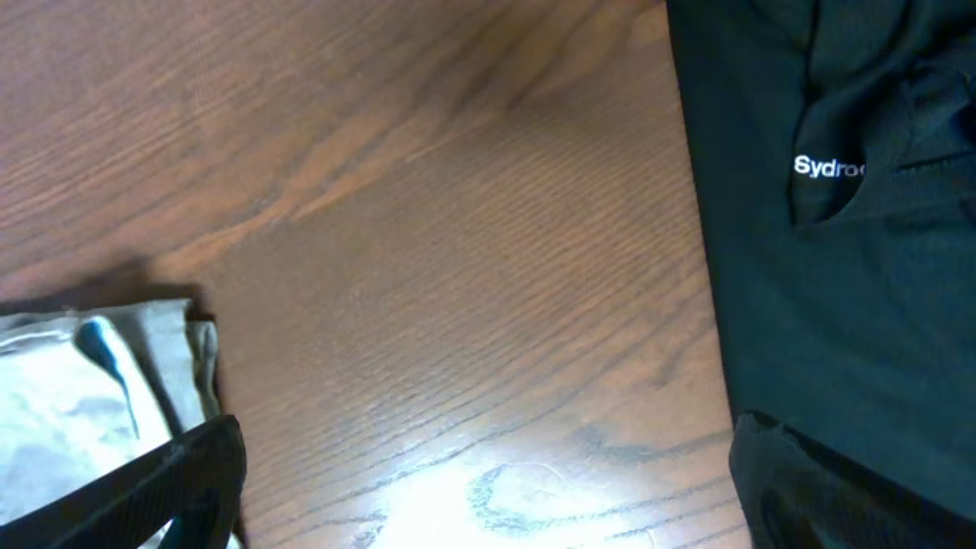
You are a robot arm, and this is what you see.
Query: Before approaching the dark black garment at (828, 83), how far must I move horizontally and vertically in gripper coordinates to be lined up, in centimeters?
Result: 18.1 centimeters to the right, 5.5 centimeters up
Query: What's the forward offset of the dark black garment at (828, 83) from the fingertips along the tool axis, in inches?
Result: Approx. 8.1 inches
